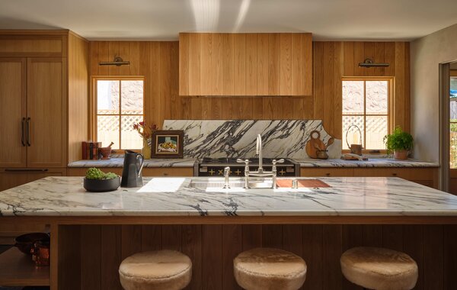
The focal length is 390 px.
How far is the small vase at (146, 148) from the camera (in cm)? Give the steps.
Endpoints: (147, 138), (147, 159)
Real size ≈ 25.9 cm
Size in the image = 159 − 138 = 21 px
Depth = focal length × real size ÷ size in the image = 390 × 25.9 ÷ 21 = 481.0 cm
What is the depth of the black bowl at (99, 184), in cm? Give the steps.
Endpoints: (83, 185), (120, 184)
Real size ≈ 23.5 cm
Size in the image = √((120 − 83)² + (185 − 184)²) = 37 px
Depth = focal length × real size ÷ size in the image = 390 × 23.5 ÷ 37 = 247.7 cm
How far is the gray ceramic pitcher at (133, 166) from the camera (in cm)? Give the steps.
Endpoints: (133, 151), (131, 187)
Real size ≈ 24.7 cm
Size in the image = √((133 − 131)² + (187 − 151)²) = 36 px
Depth = focal length × real size ÷ size in the image = 390 × 24.7 ÷ 36 = 267.6 cm
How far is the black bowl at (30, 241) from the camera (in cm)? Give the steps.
Endpoints: (14, 241), (49, 241)
Real size ≈ 20.3 cm
Size in the image = 49 − 14 = 35 px
Depth = focal length × real size ÷ size in the image = 390 × 20.3 ÷ 35 = 226.2 cm
